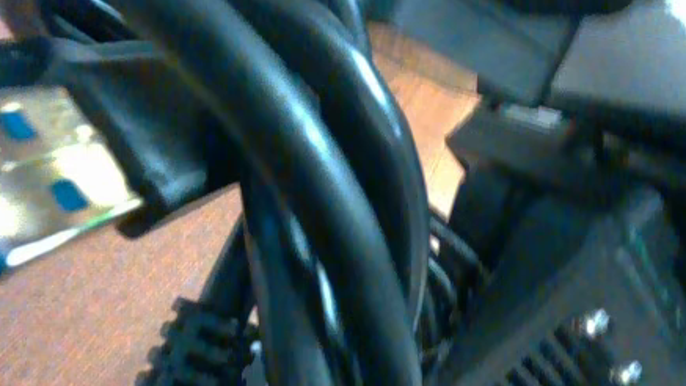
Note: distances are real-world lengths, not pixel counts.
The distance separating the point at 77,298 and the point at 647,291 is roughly 31.9 cm.
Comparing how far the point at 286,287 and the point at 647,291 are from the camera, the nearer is the point at 286,287.
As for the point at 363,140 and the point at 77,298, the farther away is the point at 77,298.
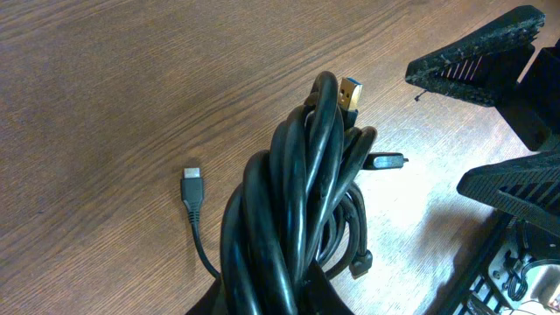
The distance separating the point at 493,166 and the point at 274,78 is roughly 24.7 cm.
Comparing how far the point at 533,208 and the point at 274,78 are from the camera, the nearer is the point at 533,208.
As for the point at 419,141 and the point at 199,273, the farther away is the point at 419,141.
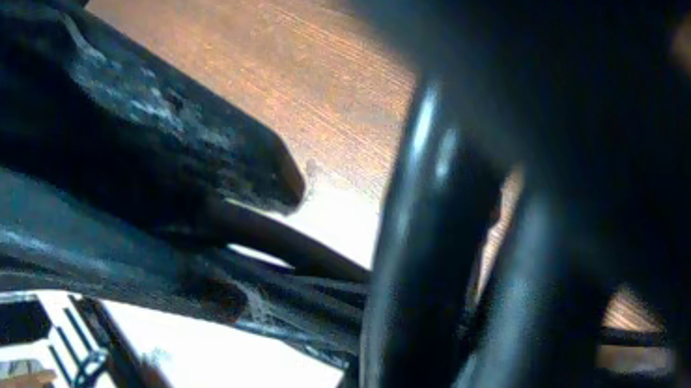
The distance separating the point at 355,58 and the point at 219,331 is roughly 22.2 cm.
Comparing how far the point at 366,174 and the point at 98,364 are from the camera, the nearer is the point at 366,174.
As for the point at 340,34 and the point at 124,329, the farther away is the point at 124,329.
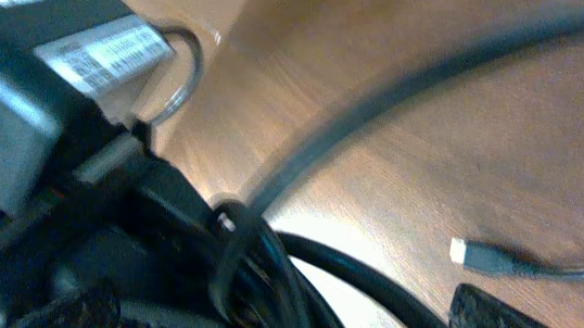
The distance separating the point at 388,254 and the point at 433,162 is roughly 8.8 cm.
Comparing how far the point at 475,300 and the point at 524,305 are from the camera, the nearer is the point at 475,300.
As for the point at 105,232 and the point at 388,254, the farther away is the point at 388,254.
